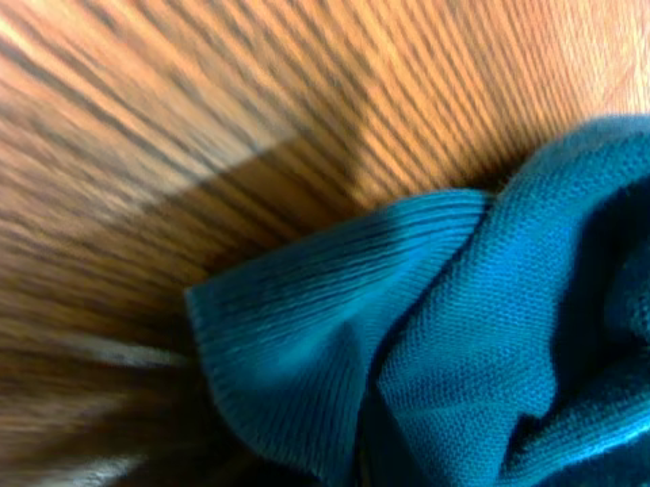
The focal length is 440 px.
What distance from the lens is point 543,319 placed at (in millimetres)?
103

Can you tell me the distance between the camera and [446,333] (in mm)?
94

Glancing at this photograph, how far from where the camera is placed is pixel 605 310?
10.3 cm

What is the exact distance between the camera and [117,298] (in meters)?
0.061

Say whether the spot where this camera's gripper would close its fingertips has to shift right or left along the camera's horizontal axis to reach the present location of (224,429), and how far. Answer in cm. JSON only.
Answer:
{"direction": "left", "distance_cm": 2.3}

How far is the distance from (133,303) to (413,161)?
0.181 ft

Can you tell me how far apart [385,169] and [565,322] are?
63mm

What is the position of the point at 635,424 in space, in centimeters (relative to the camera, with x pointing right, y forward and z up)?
(7.3, 9.8, -4.2)

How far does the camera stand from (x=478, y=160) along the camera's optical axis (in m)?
0.098

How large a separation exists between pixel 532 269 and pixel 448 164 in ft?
0.100

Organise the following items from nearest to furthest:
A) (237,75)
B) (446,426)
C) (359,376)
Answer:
(237,75) → (359,376) → (446,426)

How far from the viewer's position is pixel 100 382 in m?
0.065

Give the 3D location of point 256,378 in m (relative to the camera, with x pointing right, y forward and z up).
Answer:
(-0.011, 0.070, -0.021)

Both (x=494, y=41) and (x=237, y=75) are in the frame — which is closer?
(x=237, y=75)

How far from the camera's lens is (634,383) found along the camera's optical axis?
0.099m

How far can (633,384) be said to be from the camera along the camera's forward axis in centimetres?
9.9

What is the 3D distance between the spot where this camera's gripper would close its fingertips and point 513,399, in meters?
0.045

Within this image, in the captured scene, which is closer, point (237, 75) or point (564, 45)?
point (237, 75)

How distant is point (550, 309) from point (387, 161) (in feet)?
0.186

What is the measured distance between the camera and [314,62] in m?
0.064

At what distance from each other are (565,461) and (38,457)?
0.113m

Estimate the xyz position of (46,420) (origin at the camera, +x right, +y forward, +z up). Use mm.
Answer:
(-39, 62, -25)

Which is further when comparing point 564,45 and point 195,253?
point 564,45

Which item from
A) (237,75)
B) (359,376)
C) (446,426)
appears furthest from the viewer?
(446,426)

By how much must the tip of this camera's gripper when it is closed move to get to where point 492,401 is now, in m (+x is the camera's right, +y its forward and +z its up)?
(0.037, 0.009, -0.004)

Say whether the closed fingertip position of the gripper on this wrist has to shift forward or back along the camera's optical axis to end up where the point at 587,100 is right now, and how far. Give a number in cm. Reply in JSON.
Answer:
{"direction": "forward", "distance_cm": 2.1}

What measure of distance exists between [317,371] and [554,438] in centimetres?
7.2
